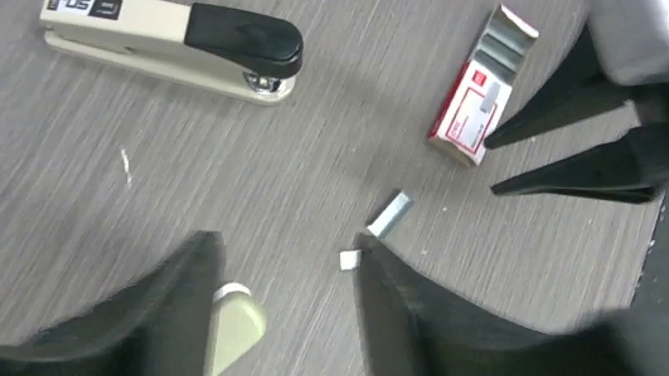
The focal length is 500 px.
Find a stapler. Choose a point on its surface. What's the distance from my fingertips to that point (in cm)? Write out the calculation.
Where the fingertips would meet: at (284, 243), depth ≈ 14.9 cm
Stapler: at (234, 53), depth ≈ 26.7 cm
Forward = object depth - fingertip depth = 26.7 - 14.9 = 11.8 cm
Right of the fingertips ≈ -3.0 cm
Down from the fingertips ≈ -8.8 cm
Distance = sqrt(forward^2 + right^2 + down^2) = sqrt(11.8^2 + (-3.0)^2 + (-8.8)^2) = 15.0 cm
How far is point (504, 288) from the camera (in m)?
0.350
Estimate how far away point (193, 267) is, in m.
0.112
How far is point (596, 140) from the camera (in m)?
0.388
